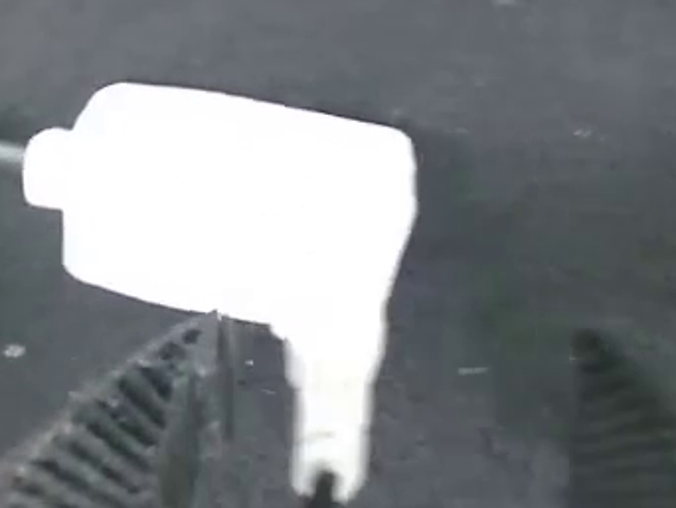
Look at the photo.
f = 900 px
Q: is the spot at pixel <570, 331> behind the white socket block at <228, 214> depth-wise
Return a boolean.
A: True
Q: Compute the depth difference, the spot at pixel <226, 491> minus the spot at pixel <277, 4>. Answer in cm. Just the number.
A: 5.1
Q: Need depth of the spot at pixel <425, 222> from the camera. Answer in cm. Just the number.
A: 15.2
Q: distance camera the spot at pixel <522, 469>
Answer in cm. Just the number.
A: 18.0
Q: Please give distance of the spot at pixel <570, 331> from the white socket block at <228, 214>. Answer in cm. Just the number.
A: 6.8
